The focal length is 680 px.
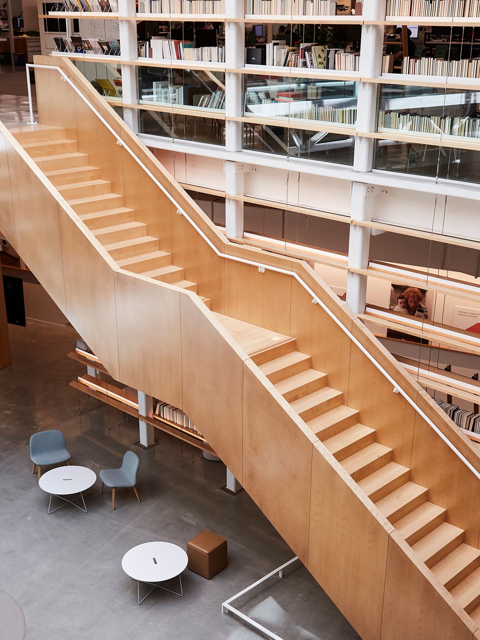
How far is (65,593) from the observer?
7.98 metres

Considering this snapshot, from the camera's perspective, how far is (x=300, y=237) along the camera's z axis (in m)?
9.27

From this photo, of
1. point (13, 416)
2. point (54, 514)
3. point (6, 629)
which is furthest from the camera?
point (13, 416)

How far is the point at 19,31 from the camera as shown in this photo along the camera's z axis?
883 inches

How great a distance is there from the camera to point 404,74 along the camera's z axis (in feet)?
24.8

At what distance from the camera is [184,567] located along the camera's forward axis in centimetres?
796

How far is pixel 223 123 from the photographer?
372 inches

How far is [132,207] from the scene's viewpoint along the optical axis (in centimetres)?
1052

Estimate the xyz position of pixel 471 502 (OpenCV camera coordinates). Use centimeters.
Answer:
(260, 205, 769)

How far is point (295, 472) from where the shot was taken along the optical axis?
709 centimetres

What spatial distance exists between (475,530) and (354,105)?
5.05 metres

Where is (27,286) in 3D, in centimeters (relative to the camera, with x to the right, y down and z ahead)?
(-555, -87, 1784)

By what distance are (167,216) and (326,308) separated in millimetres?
3001

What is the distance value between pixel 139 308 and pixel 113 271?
1.88 ft

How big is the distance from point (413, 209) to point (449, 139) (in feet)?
3.05

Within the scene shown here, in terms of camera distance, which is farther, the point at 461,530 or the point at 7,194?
the point at 7,194

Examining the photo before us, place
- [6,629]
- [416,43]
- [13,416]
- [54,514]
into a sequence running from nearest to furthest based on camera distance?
[6,629] < [416,43] < [54,514] < [13,416]

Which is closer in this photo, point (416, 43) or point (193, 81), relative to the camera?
point (416, 43)

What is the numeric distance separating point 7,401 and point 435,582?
8.81 m

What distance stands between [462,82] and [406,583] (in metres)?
4.98

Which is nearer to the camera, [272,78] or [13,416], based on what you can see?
[272,78]

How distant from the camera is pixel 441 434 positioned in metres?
7.78

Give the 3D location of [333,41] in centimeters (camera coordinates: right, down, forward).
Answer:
(113, -338, 829)
